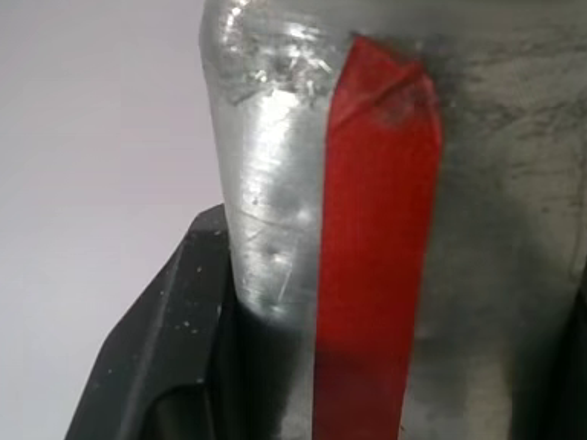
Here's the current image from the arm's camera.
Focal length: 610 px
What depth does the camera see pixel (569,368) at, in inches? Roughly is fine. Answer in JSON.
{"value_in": 3}
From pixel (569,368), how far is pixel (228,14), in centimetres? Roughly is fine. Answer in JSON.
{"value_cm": 5}
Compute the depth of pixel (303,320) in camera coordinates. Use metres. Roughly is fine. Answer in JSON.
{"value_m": 0.06}
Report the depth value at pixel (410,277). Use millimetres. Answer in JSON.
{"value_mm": 58}
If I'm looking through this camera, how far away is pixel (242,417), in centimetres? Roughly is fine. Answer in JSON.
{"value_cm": 7}
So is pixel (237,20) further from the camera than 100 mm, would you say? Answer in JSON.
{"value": false}
